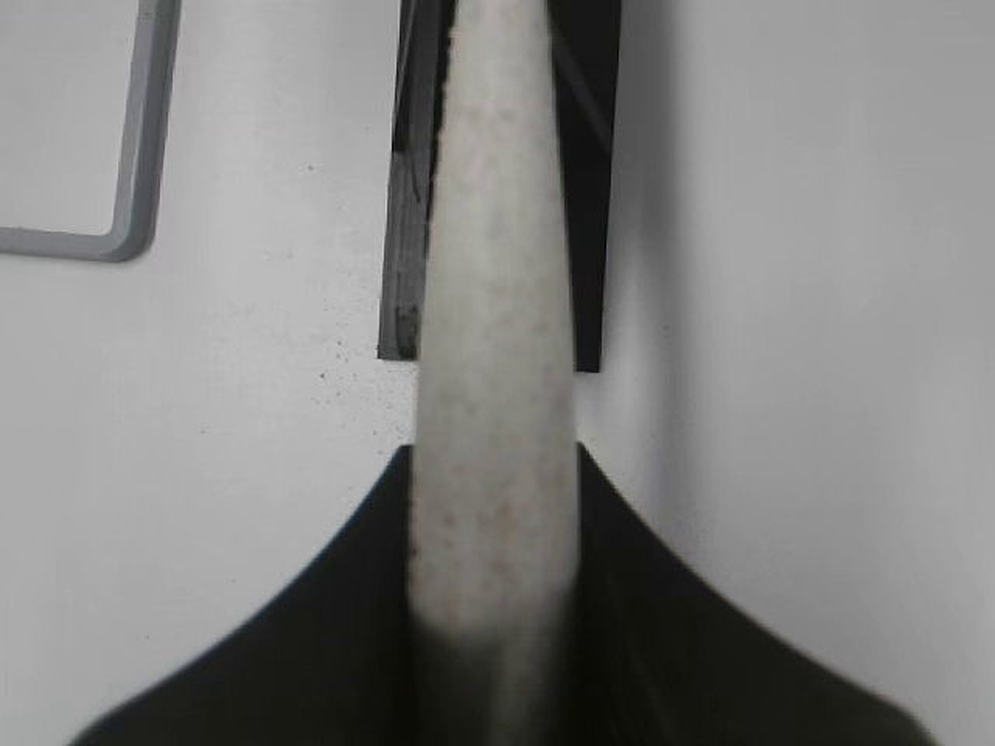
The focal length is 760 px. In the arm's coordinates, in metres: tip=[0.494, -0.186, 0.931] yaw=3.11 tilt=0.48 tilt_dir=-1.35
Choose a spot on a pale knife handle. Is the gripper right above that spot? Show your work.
Pale knife handle: at (488, 465)
Where the gripper would land: (493, 504)
Error right in the image: about 0.004 m
Error up in the image: about 0.011 m
Image right, in the arm's axes = (cos(yaw), sin(yaw)) = (cos(3.11), sin(3.11)) = (-1.000, 0.032)
Image up, in the arm's axes = (-sin(yaw), cos(yaw)) = (-0.032, -1.000)
Move = error right * image right + error up * image up = 0.004 * (-1.000, 0.032) + 0.011 * (-0.032, -1.000) = (-0.004, -0.011) m
New position = tip + move = (0.494, -0.186) + (-0.004, -0.011) = (0.490, -0.197) m
Distance to move = sqrt((-0.004)^2 + (-0.011)^2) = 0.012 m
Lined up (within 0.02 m)? 0.012 < 0.02, so yes
